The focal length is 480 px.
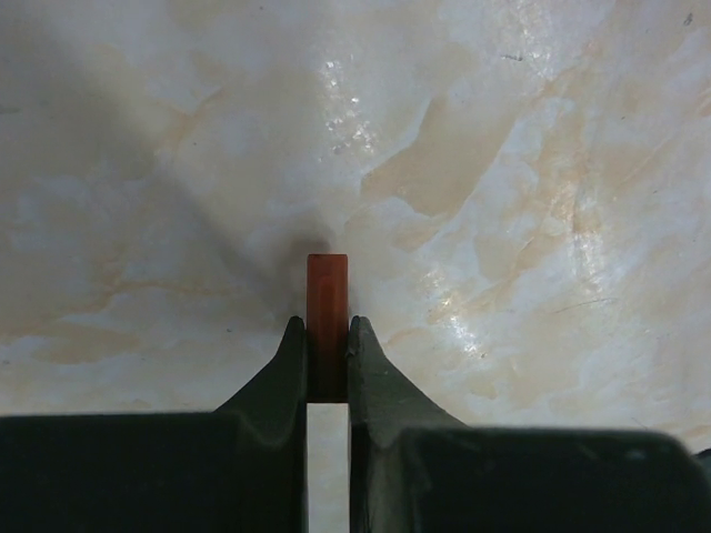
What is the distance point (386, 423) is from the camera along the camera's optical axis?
7.2 centimetres

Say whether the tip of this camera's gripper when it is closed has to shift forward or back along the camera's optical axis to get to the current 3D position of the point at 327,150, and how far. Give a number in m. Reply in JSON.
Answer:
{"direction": "back", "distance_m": 0.030}

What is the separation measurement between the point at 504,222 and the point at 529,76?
0.042 m

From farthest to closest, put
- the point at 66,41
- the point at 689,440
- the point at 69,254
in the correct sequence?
the point at 689,440, the point at 69,254, the point at 66,41

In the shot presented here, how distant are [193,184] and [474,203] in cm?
7.7

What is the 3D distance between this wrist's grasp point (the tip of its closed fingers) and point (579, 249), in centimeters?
8.4

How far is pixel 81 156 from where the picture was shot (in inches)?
4.16

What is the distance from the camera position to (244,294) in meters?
0.139

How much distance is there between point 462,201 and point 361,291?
0.040 meters

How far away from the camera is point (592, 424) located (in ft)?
0.740

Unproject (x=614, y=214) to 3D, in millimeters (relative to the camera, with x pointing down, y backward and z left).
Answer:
(-16, -152, -81)

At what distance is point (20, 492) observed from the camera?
30 millimetres

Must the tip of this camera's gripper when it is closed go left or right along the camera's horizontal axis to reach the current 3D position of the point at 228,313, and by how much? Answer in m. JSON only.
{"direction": "left", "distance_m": 0.031}

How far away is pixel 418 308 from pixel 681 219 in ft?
0.298

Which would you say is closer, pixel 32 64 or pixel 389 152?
pixel 32 64

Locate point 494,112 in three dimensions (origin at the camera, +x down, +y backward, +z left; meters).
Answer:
(-0.039, -0.123, -0.035)

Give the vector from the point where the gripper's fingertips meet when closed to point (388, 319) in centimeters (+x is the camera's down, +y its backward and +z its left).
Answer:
(-0.2, -0.8, -1.7)

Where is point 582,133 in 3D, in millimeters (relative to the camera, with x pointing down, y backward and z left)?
(-36, -133, -62)

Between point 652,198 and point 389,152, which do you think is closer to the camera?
point 389,152

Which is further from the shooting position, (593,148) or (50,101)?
(593,148)

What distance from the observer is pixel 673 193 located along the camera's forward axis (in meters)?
0.153

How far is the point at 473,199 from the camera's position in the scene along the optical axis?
13.7 cm

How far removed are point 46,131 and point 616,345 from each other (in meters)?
0.203

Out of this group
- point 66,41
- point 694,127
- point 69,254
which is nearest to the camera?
point 66,41

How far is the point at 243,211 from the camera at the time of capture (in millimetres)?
123

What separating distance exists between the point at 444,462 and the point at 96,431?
0.026 m

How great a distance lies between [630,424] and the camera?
233 mm
